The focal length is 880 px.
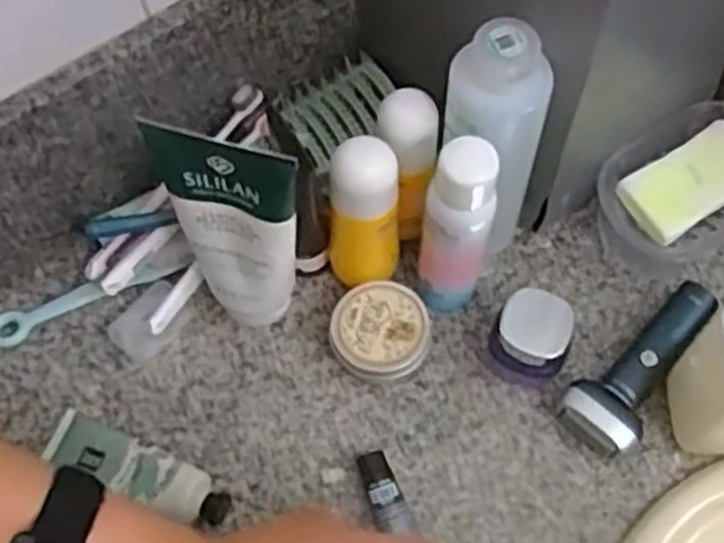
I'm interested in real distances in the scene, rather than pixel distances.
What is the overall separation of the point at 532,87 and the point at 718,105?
245 mm

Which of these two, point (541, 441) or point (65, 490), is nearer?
point (65, 490)

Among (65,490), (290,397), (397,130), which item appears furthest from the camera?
(290,397)

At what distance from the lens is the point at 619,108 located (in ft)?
2.063

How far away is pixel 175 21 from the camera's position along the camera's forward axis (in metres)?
0.579

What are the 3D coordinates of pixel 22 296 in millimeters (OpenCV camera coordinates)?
(-246, 18, 652)

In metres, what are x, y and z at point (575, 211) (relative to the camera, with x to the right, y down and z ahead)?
(0.167, -0.047, 0.678)

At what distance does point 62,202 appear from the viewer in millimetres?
628

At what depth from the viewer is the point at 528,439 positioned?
1.975 ft

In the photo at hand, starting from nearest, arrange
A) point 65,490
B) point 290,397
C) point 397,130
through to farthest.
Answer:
1. point 65,490
2. point 397,130
3. point 290,397

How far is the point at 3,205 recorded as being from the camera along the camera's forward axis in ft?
1.925

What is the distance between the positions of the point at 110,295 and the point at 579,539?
366mm

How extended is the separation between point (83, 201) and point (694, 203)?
1.449 ft

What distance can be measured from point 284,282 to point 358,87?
20.1 cm

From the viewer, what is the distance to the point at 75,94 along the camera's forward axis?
1.844 ft

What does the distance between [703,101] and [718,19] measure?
0.246ft

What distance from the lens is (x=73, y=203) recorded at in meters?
0.637

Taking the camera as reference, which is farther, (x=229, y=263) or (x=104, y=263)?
(x=104, y=263)

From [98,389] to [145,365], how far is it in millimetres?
35

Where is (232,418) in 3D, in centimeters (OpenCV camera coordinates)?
(-8.9, 10.1, 60.9)

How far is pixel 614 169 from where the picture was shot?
652 mm

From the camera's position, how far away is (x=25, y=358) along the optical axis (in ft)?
2.050

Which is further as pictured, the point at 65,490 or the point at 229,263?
the point at 229,263
